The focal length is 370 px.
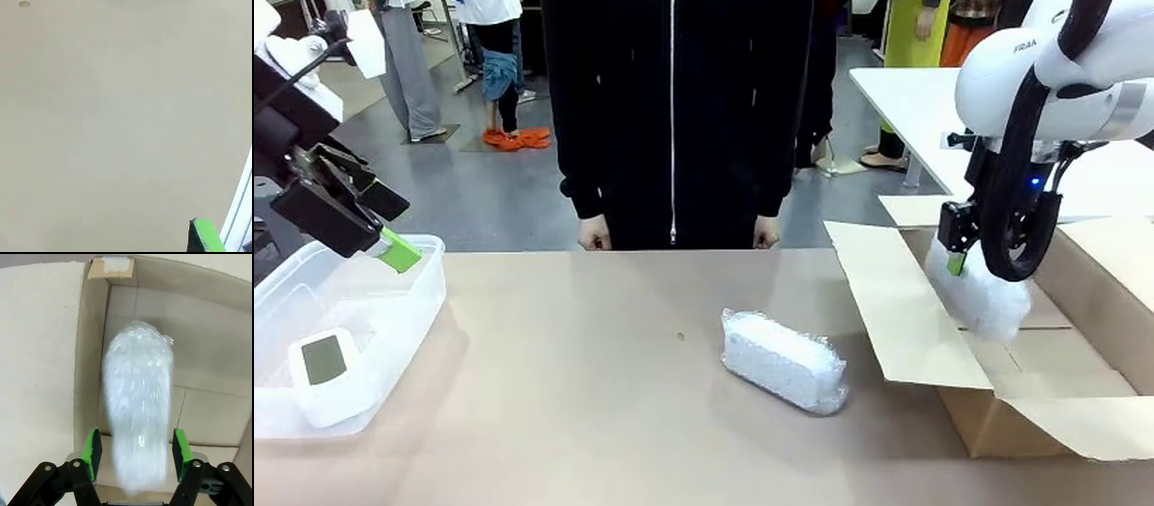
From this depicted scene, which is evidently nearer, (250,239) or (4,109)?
(4,109)

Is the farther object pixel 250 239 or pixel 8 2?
pixel 250 239

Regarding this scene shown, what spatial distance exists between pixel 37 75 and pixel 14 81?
31 millimetres

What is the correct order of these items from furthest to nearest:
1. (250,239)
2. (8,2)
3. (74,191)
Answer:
(250,239) → (8,2) → (74,191)

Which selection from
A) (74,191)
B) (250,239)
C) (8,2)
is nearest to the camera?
(74,191)

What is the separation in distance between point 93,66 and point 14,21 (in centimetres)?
13.0

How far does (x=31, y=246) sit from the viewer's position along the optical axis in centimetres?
42.5

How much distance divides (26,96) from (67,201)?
5.70 inches

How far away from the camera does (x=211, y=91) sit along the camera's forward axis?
18.79 inches

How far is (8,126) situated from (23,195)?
0.301ft

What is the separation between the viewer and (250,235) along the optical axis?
0.588 m

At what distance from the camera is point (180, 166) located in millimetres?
456

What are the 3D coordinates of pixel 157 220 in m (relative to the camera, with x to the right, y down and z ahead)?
(0.041, 0.115, 0.442)

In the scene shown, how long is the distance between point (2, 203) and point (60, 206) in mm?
73

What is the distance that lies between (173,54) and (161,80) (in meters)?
0.040

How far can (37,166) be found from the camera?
0.444 meters

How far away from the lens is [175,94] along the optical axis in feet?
1.552

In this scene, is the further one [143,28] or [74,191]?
[143,28]

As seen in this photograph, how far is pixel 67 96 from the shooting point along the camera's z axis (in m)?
0.463

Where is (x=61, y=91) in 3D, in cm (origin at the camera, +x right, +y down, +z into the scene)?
(-8.2, -4.4, 46.4)

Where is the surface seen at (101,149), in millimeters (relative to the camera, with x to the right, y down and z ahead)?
(-30, 29, 454)

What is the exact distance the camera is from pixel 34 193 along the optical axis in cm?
43.7

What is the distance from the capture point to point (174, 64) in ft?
1.577
